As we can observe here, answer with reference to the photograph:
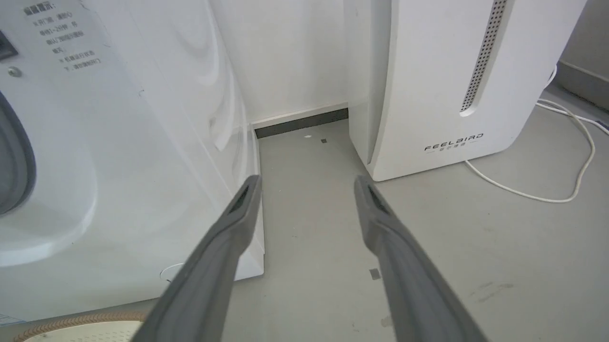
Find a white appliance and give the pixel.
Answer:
[428,86]

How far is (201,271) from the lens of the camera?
0.063 m

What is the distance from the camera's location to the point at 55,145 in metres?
0.231

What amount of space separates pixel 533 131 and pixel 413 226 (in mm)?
498

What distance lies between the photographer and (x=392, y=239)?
0.255 ft

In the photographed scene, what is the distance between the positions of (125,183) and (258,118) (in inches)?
23.23

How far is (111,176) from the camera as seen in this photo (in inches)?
9.61

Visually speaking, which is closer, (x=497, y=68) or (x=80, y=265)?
(x=80, y=265)

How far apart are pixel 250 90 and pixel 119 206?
1.807 ft

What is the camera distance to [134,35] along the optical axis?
19.6 centimetres

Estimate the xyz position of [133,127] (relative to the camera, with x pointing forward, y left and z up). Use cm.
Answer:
(21.3, 15.7, 3.8)

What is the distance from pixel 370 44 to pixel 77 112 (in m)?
0.408

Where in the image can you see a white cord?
[524,192]

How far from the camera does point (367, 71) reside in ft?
1.463

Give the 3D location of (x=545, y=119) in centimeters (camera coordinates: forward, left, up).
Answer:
(66.9, -72.8, 14.4)

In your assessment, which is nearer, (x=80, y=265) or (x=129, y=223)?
(x=129, y=223)

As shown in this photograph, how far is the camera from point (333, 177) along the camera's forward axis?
2.153 feet

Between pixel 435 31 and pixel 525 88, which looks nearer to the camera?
pixel 435 31

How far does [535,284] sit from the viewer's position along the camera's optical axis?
392 mm
